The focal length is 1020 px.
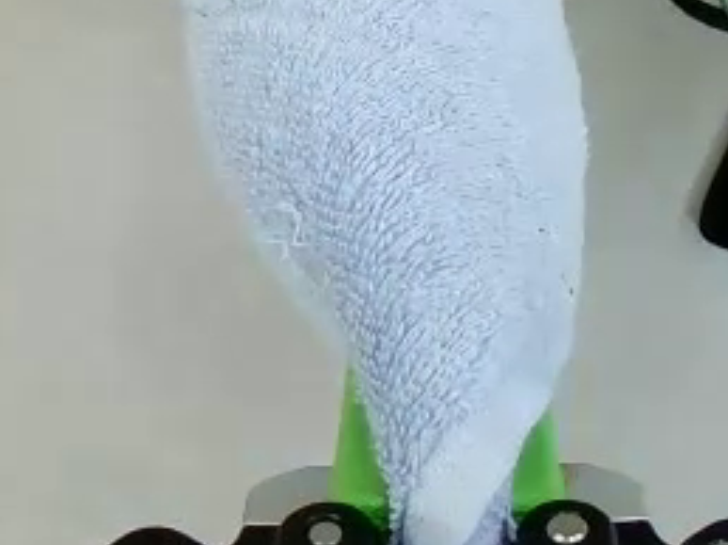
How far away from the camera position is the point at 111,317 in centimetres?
161.8

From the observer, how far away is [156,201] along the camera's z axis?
5.030 feet

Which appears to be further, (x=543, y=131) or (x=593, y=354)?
(x=593, y=354)

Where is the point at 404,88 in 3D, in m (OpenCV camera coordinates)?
(0.006, -0.026, 0.143)

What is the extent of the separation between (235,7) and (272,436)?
65.23 inches

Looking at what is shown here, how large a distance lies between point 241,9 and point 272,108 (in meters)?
0.018

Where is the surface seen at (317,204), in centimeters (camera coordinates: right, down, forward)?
(-0.7, -0.9, 14.3)

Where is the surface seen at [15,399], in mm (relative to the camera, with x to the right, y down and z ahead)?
(-592, 226, 1673)

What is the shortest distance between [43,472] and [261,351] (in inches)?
18.52

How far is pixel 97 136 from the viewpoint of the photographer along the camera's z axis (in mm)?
1474

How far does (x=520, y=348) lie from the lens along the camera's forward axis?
138mm

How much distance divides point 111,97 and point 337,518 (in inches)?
55.21

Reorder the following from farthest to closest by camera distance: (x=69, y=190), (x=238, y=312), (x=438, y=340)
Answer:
(x=238, y=312) → (x=69, y=190) → (x=438, y=340)

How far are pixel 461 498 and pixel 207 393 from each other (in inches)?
63.54

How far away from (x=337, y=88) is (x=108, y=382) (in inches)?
63.17

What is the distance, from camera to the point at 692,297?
174.1 centimetres

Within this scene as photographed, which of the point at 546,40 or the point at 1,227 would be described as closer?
the point at 546,40

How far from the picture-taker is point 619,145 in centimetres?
158.4

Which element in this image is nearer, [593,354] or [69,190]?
[69,190]

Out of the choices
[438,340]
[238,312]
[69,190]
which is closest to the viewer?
[438,340]

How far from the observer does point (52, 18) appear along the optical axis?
1378 millimetres

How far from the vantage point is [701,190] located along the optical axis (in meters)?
1.640

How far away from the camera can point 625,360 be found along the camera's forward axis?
1.790m
